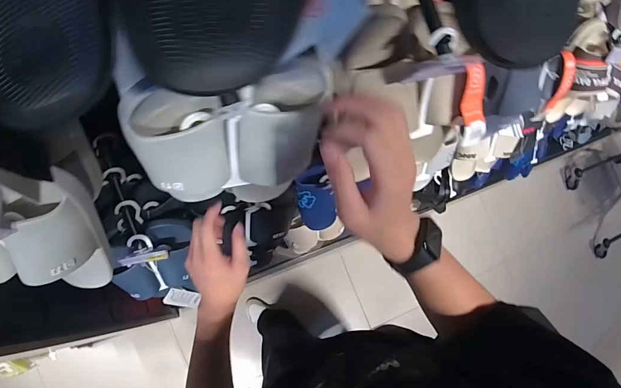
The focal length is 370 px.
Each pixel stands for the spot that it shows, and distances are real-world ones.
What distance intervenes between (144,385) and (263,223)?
109.8 centimetres

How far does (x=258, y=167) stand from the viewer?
387 mm

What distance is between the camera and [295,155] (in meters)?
0.385

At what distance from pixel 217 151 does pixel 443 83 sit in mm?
287

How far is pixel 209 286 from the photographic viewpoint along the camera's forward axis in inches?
17.64

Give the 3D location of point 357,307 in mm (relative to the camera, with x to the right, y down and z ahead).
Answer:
(200, 481, 1493)

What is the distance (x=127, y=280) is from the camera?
0.633m

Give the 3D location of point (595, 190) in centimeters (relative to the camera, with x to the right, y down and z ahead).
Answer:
(171.6, -7.3, 171.5)

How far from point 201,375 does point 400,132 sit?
15.55 inches

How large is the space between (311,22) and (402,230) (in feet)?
0.671

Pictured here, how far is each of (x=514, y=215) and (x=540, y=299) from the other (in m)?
0.559

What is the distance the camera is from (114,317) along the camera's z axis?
2.562ft

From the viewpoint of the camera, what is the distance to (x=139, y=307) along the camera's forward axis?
1008 millimetres

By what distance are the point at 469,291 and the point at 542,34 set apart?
11.76 inches

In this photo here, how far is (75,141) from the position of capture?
0.351 m

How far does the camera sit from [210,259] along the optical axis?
44.2 centimetres

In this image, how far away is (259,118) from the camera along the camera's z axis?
0.351 metres

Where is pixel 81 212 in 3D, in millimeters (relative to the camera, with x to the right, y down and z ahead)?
(-239, 13, 326)
